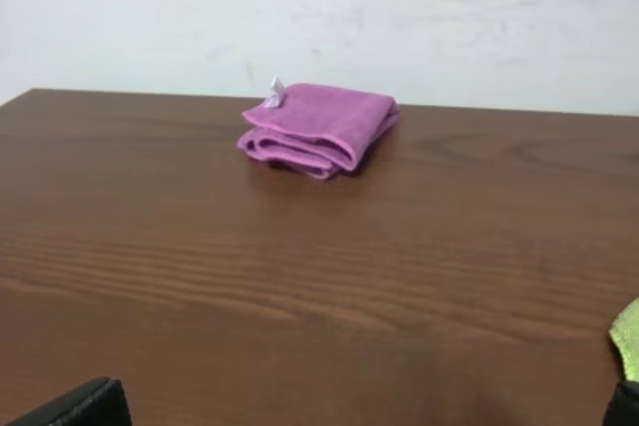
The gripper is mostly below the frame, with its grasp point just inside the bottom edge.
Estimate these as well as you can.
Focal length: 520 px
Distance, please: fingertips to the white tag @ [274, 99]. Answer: 44.3 centimetres
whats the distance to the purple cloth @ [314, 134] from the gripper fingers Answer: 37.5 centimetres
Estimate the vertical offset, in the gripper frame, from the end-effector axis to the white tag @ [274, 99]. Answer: 4.2 centimetres down
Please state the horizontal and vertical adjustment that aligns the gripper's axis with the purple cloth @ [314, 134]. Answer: 4.2 centimetres to the left, 5.8 centimetres down
